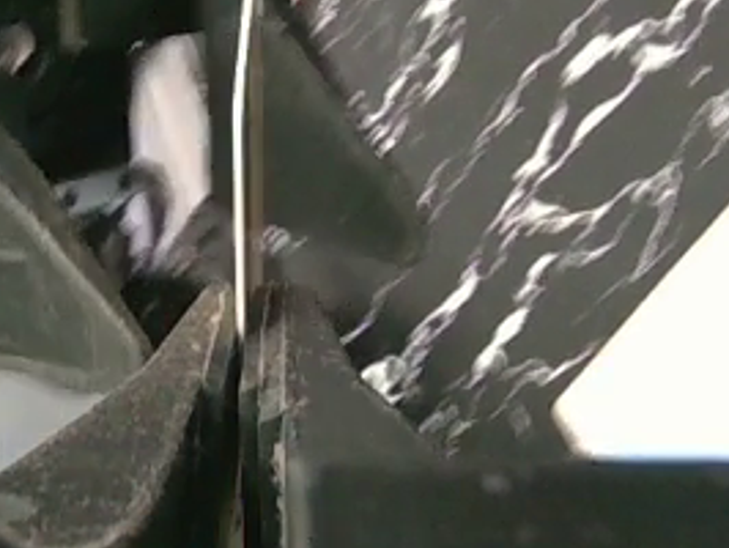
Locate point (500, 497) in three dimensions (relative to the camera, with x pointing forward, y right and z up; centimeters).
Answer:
(3.4, 0.4, -0.7)

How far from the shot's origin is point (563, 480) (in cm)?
3.5

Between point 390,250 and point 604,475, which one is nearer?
point 604,475

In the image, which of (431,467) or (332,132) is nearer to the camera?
(431,467)

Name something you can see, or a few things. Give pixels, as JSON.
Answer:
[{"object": "card", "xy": [239, 143]}]

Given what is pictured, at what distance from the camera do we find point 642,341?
1.222 ft

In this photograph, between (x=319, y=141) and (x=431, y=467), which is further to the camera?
(x=319, y=141)

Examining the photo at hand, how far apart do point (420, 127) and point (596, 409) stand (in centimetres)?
17.5

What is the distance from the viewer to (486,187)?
0.455 metres

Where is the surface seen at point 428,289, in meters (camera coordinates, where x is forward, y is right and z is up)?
(0.467, 0.027, -0.006)

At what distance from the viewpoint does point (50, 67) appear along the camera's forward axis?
271 mm

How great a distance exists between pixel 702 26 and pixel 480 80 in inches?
4.46

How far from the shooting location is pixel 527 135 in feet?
1.459

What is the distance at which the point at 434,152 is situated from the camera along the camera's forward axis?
48.9cm

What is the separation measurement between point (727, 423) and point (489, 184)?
15.5 cm

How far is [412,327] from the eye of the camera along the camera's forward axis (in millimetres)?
468

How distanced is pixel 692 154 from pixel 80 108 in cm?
21.1

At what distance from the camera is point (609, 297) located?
0.389 m
